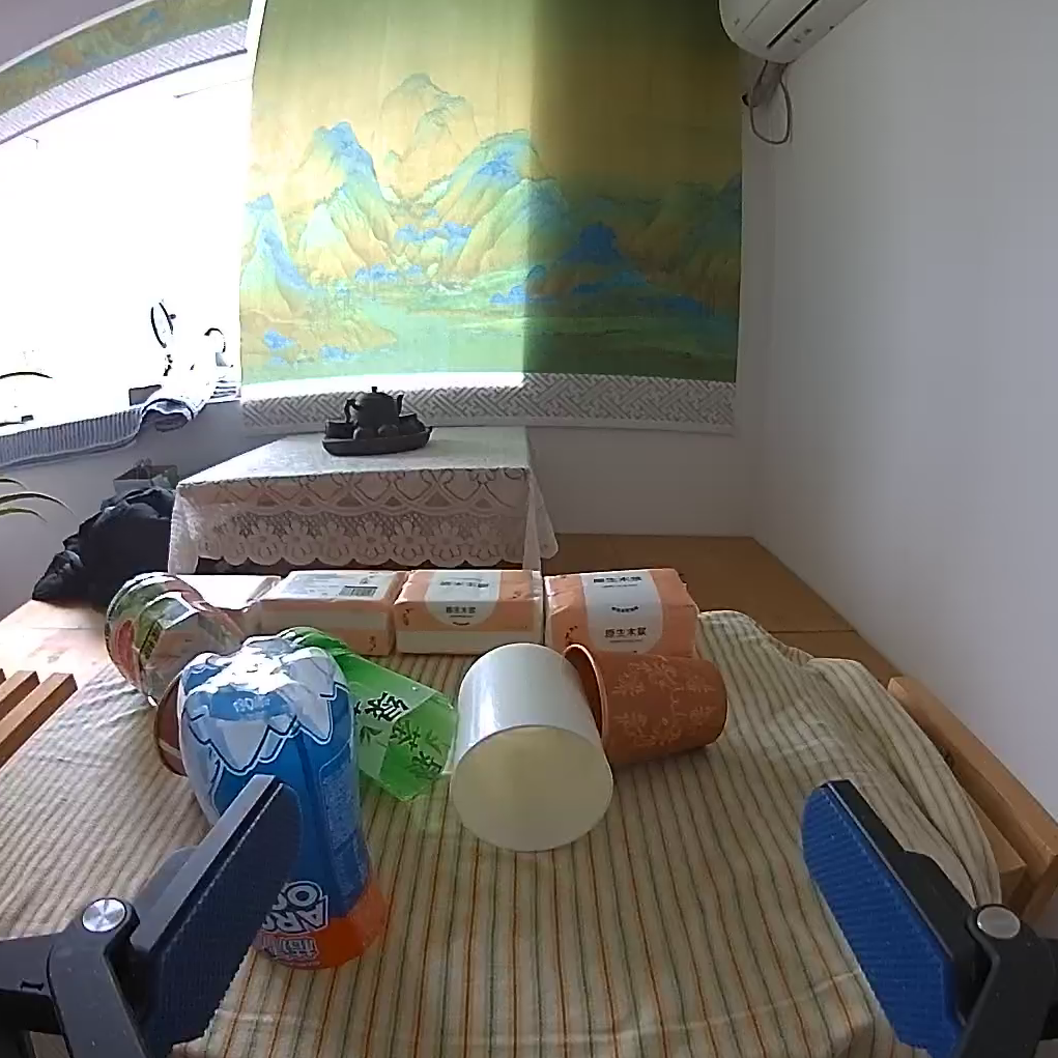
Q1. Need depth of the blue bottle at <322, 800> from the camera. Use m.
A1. 0.199 metres

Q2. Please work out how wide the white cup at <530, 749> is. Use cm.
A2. 7.0 centimetres

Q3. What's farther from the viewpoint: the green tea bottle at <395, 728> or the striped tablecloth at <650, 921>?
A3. the green tea bottle

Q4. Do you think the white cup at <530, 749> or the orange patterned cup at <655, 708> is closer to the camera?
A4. the white cup

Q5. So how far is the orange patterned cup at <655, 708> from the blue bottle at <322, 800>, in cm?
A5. 19.2 centimetres

